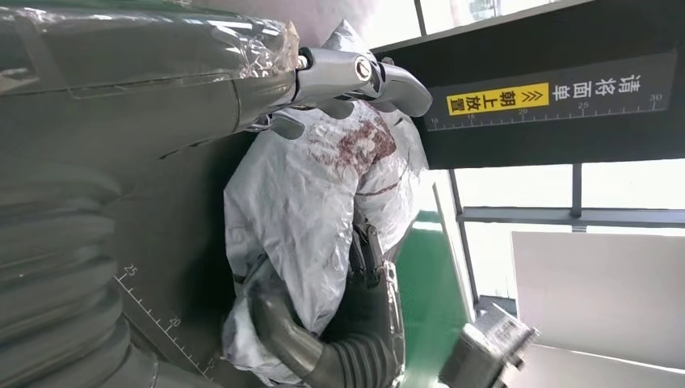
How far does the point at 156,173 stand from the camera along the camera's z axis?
225 mm

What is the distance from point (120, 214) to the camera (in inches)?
8.12

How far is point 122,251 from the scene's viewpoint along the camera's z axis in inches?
8.15
